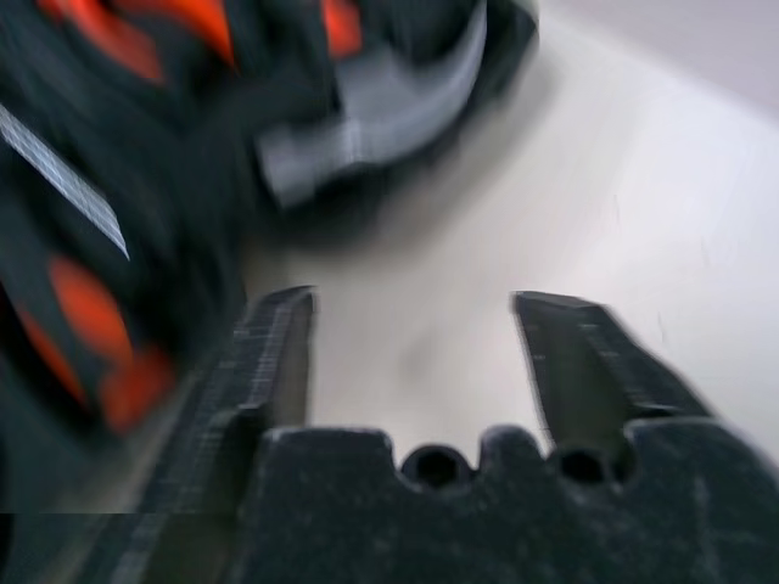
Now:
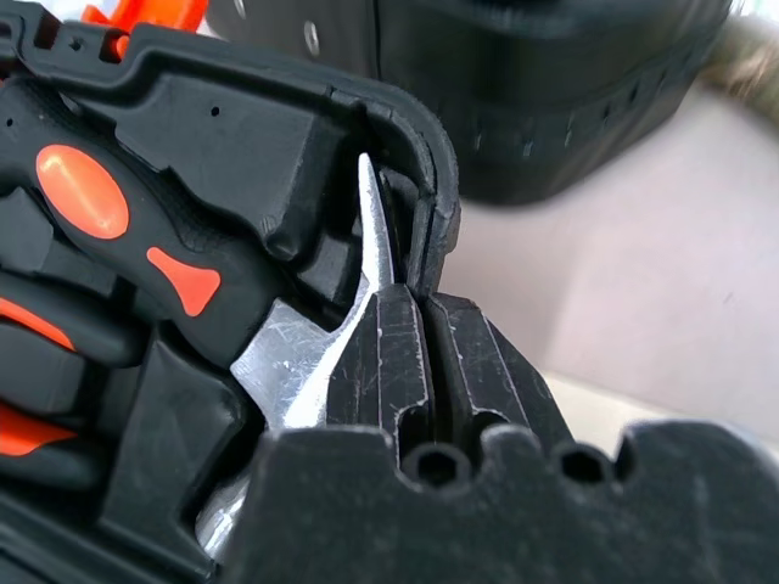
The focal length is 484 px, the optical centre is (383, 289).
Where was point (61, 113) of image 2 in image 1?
out of view
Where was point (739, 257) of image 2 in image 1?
out of view
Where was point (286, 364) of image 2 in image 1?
out of view
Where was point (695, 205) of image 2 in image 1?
out of view
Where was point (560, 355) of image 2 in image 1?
[729, 57]
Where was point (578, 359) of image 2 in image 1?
[748, 63]
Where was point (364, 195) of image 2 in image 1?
out of view
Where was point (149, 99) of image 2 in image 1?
out of view
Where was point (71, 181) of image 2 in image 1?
out of view
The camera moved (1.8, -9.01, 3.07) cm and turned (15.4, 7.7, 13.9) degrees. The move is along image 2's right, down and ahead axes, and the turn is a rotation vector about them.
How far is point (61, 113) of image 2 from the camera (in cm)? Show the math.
In image 1: out of view, so can't triangulate
Depth by eye ≈ 14.6 cm
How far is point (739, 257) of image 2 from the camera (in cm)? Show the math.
In image 1: out of view, so can't triangulate
Depth by eye ≈ 21.9 cm
